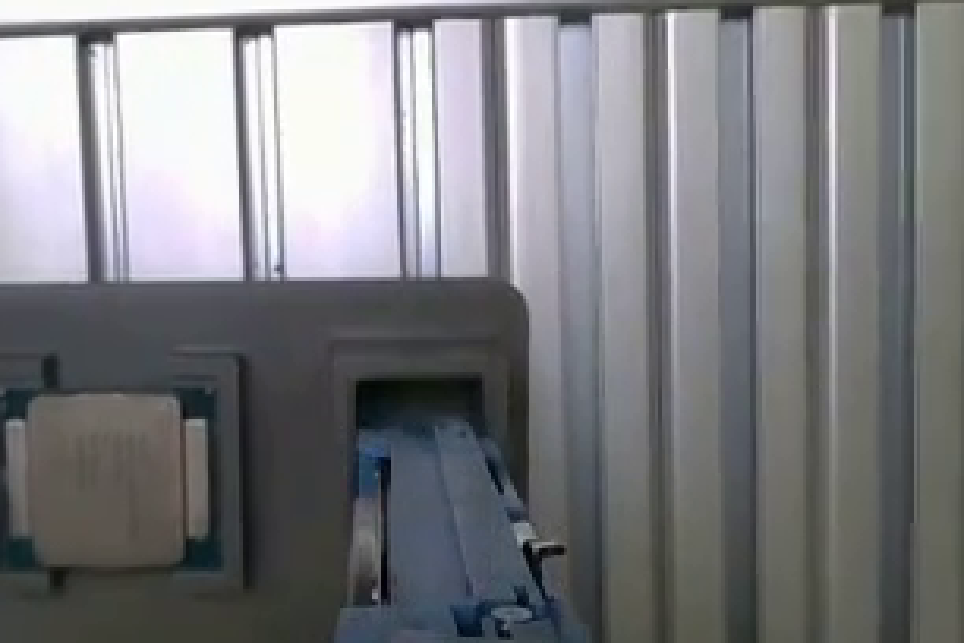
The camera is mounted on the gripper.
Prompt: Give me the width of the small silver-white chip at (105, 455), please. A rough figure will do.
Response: 37 millimetres

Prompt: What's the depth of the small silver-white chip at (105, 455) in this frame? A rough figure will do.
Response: 295 millimetres

